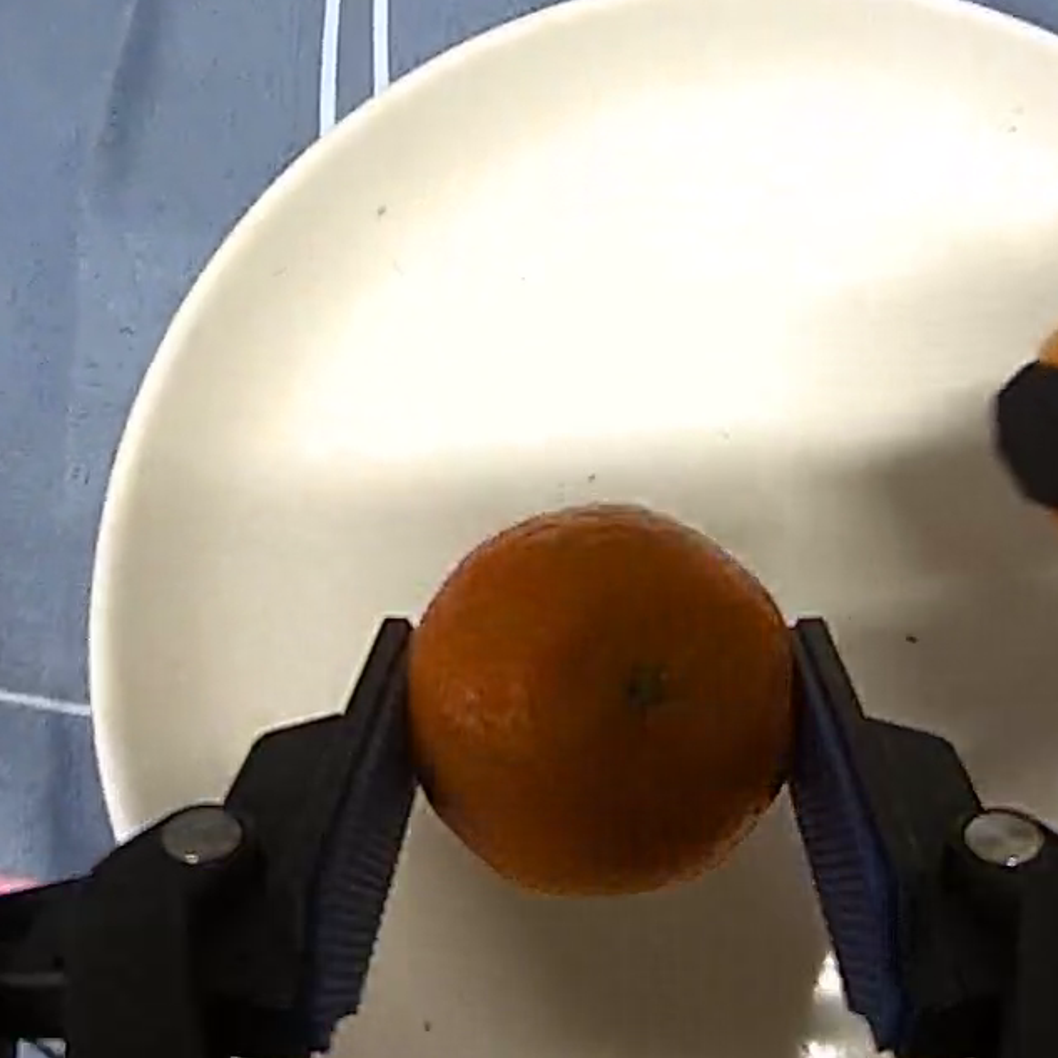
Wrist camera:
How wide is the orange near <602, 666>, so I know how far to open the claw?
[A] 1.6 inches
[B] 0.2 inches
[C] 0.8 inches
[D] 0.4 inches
[A]
